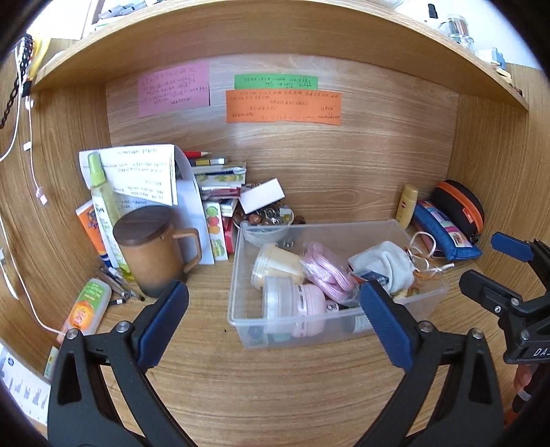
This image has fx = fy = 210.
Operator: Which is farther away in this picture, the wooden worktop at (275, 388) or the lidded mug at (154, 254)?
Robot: The lidded mug.
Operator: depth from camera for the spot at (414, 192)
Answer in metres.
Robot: Roughly 0.372 metres.
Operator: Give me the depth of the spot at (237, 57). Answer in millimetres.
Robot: Roughly 277 millimetres.
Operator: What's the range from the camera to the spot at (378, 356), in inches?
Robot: Roughly 7.7 inches.
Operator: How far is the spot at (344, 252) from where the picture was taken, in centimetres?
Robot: Roughly 34.2 centimetres.
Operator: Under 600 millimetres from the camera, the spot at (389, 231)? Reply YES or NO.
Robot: YES.
